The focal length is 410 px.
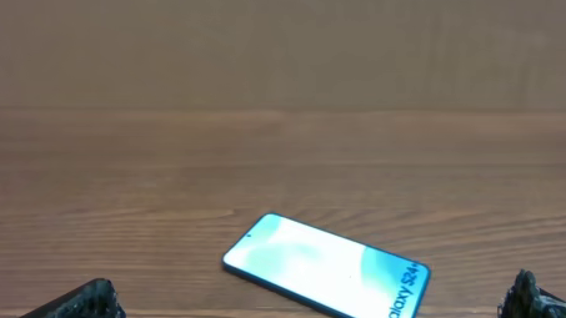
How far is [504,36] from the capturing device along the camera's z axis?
1.812 feet

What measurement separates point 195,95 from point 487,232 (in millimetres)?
451

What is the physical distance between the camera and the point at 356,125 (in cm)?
56.9

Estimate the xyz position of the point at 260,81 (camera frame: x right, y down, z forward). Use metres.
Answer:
(-0.033, -0.116, 0.612)

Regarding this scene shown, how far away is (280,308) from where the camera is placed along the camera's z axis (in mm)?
301

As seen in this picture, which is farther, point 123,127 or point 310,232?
point 123,127

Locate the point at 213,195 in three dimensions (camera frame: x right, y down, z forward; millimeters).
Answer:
(-72, 38, 434)

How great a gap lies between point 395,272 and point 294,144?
25.1 centimetres

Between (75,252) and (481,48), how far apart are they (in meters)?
0.560

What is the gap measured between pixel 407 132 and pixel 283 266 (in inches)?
11.87

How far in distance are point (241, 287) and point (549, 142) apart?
44.2 centimetres

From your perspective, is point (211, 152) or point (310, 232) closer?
point (310, 232)

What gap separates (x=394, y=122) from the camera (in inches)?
22.56

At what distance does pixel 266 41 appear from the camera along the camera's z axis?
58.3 cm

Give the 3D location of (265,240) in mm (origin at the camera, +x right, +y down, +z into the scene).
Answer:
(-15, 70, 355)

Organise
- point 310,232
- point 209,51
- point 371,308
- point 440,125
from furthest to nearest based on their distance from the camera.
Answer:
point 209,51, point 440,125, point 310,232, point 371,308

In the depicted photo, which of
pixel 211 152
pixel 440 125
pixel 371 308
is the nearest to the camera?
pixel 371 308

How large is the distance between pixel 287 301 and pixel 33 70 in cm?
55.2

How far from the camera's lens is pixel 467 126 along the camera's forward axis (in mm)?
554

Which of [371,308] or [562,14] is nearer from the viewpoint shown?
[371,308]

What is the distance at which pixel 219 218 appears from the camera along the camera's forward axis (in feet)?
1.302

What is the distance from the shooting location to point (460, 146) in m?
0.504

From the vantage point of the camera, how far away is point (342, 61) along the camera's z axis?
1.929 feet
